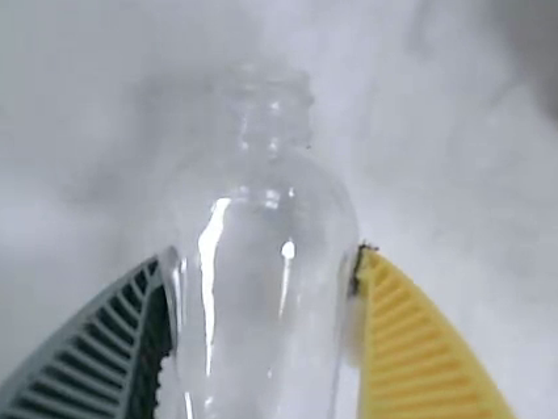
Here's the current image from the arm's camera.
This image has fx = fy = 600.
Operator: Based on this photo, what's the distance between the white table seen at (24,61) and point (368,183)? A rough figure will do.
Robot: 3 inches
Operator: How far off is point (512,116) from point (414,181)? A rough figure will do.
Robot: 1 inch
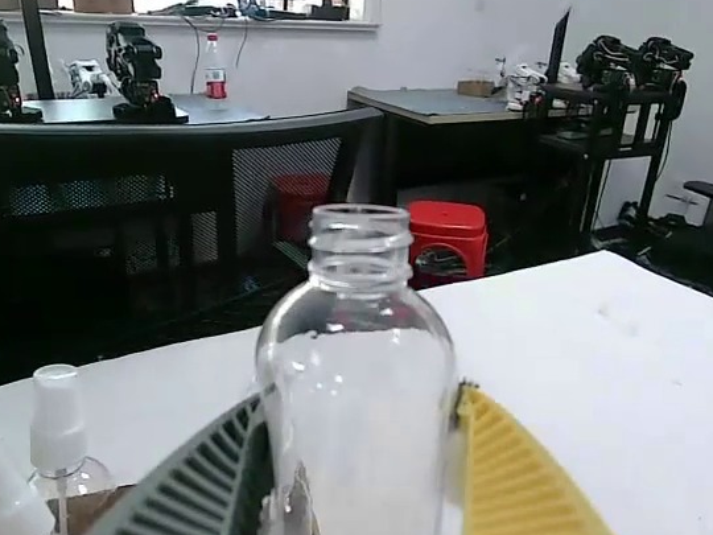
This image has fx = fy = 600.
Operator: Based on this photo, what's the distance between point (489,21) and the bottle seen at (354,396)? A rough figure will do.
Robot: 104 inches
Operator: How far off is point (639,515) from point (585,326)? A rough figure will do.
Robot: 9 inches
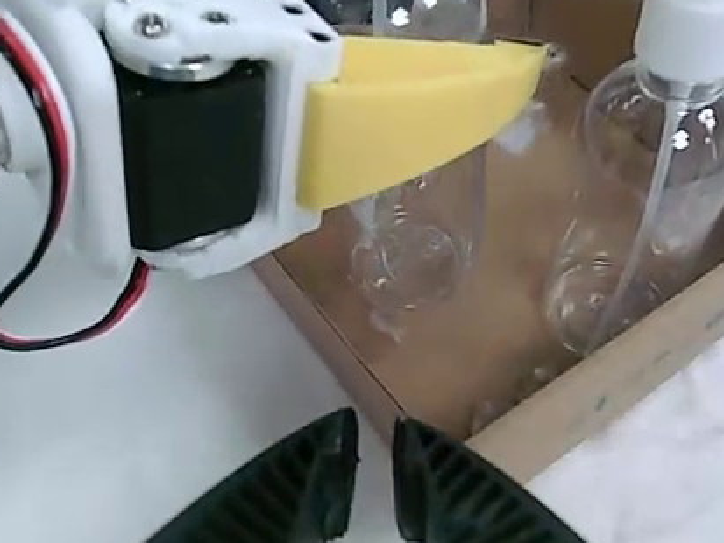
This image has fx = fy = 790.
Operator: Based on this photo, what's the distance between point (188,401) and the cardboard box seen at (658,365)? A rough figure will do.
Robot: 6 inches
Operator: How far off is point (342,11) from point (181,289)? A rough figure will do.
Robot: 6 inches
